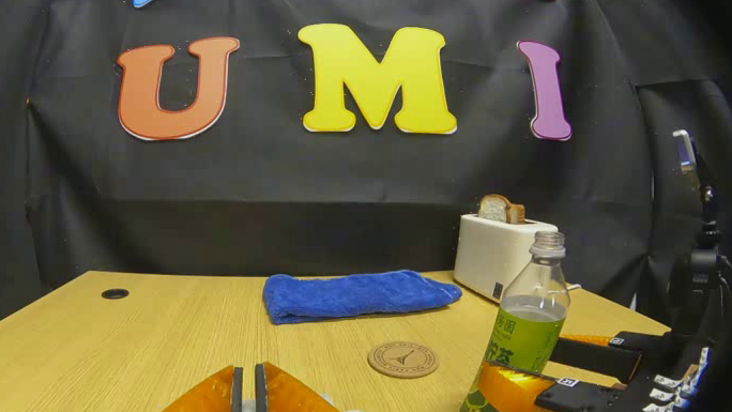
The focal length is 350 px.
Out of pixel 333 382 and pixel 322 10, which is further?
pixel 322 10

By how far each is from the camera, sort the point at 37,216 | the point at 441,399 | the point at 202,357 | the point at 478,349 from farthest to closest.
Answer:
the point at 37,216 → the point at 478,349 → the point at 202,357 → the point at 441,399

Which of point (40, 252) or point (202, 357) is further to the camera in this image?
point (40, 252)

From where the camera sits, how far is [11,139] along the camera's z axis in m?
0.466

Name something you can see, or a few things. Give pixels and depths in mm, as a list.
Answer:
- folded blue towel (359, 295): 547 mm
- wooden table (43, 370): 205 mm
- bottle (524, 327): 211 mm
- round coaster (402, 360): 379 mm

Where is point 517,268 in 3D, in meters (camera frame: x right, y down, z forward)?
(0.266, 0.108, 0.536)

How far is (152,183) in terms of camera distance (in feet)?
2.059

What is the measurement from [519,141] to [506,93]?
13.3 centimetres

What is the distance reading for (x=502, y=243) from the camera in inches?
22.76

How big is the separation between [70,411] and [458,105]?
88.6 centimetres

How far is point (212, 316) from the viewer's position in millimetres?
460

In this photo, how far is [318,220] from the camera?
0.699 meters

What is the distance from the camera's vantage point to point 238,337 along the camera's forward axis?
406 mm

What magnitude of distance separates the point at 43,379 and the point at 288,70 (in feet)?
2.514

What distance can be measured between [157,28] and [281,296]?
2.574ft

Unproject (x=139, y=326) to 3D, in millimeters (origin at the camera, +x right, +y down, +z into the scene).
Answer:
(-309, 199, 377)

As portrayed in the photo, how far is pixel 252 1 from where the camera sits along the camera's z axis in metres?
0.680

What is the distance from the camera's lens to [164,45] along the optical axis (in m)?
0.642
